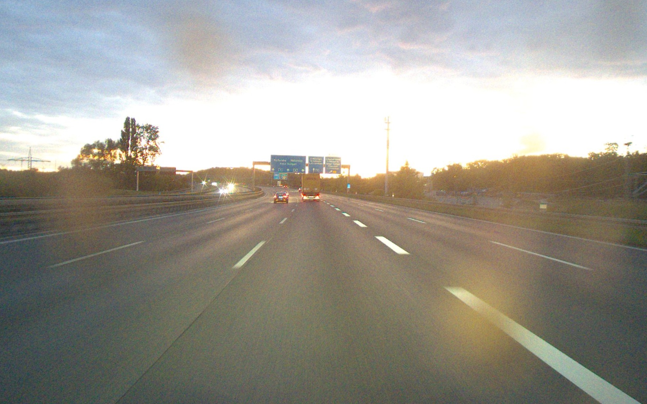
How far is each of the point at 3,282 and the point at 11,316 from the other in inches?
121

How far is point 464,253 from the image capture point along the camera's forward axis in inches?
594

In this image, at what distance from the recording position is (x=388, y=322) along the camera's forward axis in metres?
7.25

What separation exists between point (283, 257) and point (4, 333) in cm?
797

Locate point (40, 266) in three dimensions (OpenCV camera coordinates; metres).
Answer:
(-5.69, 1.23, 12.42)

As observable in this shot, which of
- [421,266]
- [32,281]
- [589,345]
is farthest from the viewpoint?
[421,266]

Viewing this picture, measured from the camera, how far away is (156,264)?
42.1 ft

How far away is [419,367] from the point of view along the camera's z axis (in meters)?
5.38

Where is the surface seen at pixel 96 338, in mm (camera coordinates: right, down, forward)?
(-2344, 1349, 6396)

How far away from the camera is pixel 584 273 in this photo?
11667 millimetres

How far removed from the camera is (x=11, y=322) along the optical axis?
7.26 metres

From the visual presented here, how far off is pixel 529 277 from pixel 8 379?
868 cm

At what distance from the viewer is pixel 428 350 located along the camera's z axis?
5902 mm

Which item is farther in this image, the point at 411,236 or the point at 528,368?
the point at 411,236

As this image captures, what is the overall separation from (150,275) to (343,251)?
18.9 ft

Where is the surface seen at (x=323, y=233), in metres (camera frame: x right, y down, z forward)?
(0.00, 1.08, 22.41)

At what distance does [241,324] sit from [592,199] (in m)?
40.5

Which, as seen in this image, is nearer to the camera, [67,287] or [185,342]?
[185,342]

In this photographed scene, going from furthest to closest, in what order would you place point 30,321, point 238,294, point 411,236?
point 411,236, point 238,294, point 30,321

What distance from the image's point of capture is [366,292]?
364 inches

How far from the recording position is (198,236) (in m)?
20.7

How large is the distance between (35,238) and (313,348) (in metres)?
16.5
